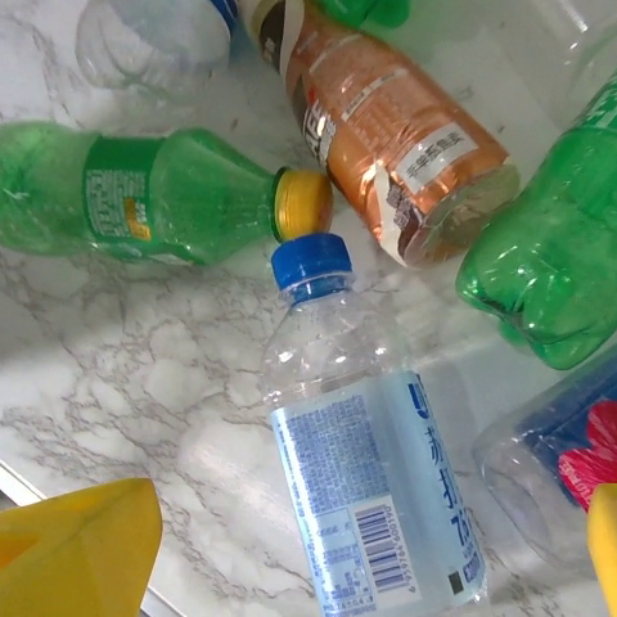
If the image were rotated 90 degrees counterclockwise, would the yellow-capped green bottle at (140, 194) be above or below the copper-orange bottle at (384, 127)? below
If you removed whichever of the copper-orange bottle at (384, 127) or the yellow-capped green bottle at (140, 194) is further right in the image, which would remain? the yellow-capped green bottle
